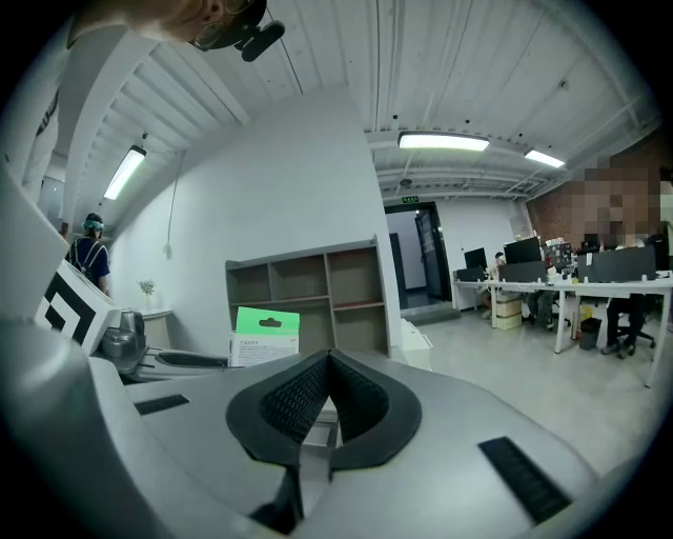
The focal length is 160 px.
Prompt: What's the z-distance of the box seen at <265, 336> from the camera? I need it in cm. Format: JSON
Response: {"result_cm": 14.9}

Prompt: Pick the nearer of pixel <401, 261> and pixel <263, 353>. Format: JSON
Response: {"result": "pixel <263, 353>"}

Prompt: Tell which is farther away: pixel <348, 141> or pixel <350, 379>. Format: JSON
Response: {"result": "pixel <348, 141>"}

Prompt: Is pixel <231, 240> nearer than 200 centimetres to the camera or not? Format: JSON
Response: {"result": true}

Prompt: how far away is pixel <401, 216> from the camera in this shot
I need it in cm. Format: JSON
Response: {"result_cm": 366.2}

